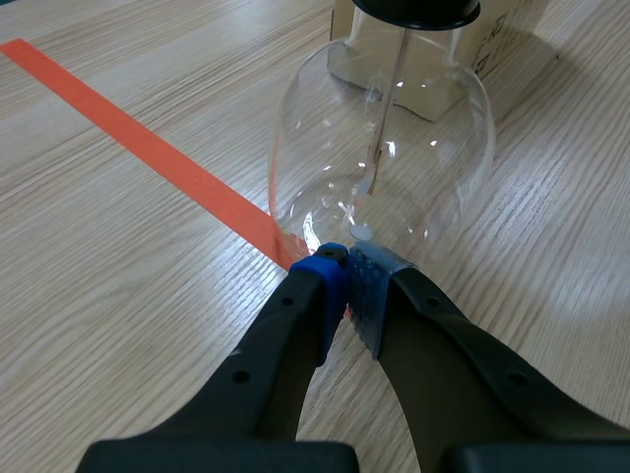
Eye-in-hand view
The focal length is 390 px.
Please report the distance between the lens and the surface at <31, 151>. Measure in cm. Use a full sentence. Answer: The surface at <31, 151> has a depth from the camera of 22.9 centimeters.
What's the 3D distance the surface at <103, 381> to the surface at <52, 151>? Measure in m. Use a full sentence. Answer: As the crow flies, the surface at <103, 381> to the surface at <52, 151> is 0.151 meters.
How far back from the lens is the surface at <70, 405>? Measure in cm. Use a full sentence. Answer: In this image, the depth of the surface at <70, 405> is roughly 15.2 centimeters.
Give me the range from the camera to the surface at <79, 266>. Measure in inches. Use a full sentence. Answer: The surface at <79, 266> is at a depth of 7.4 inches.
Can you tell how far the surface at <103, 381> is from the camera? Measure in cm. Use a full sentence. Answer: From the lens, the surface at <103, 381> is about 15.8 centimeters away.
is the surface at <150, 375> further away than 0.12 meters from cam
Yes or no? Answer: Yes.
